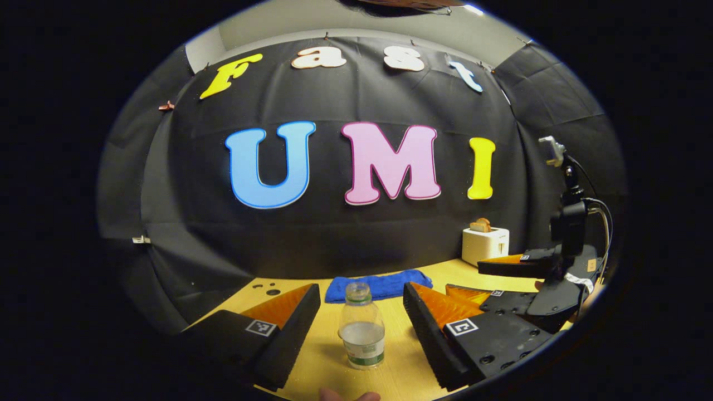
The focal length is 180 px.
Find the depth of the folded blue towel near (379, 285). Measure in centimetres. Leave out the unit.
50.5

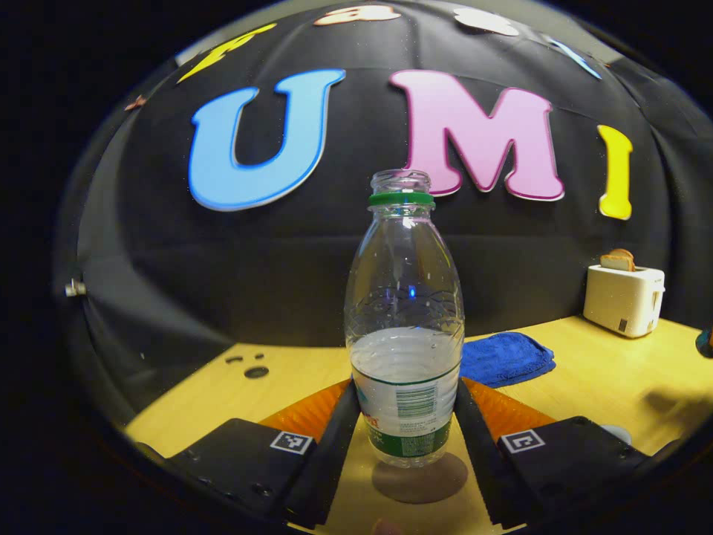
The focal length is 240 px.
Find the depth of pixel (518, 153). Measure in centimetres. Leave out the unit.
30.1

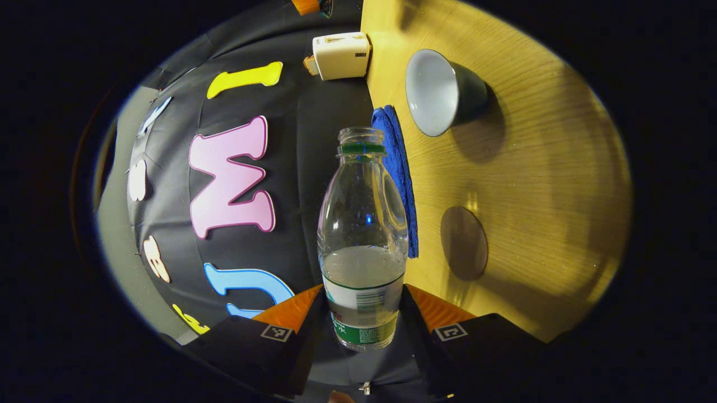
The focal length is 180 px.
Find the depth of pixel (316, 112). Measure in centimetres. Leave out the unit.
41.5

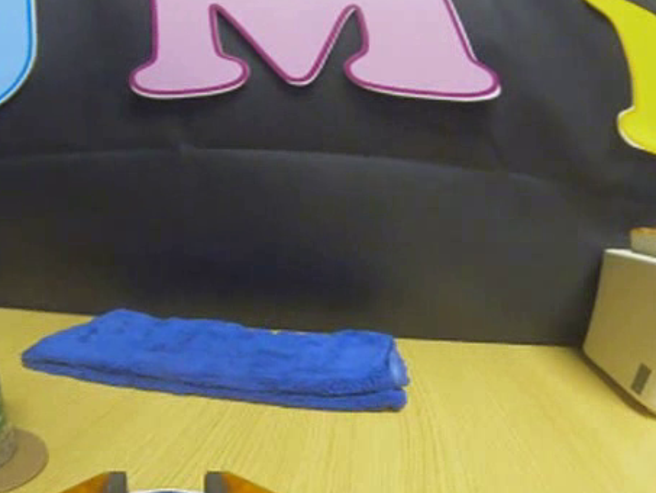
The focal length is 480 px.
Find the depth of pixel (246, 79). Measure in centimetres. Leave out the unit.
45.7

